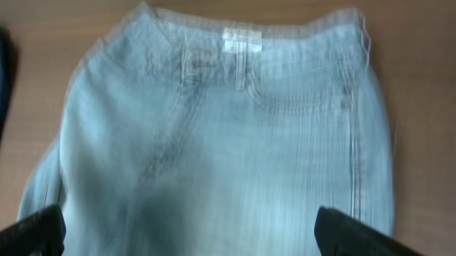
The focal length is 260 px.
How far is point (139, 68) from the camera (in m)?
0.399
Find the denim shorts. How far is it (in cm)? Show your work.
Pixel: (224, 135)
Edges: (59, 136), (389, 136)
Apparent span = 389 - 59 = 330 px
Actual span: about 39.3 cm
Depth = focal length * actual span / apparent span = 260 * 39.3 / 330 = 31.0 cm
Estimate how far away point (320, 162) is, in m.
0.269
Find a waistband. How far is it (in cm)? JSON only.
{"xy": [195, 47], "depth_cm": 37.1}
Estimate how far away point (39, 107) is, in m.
0.456
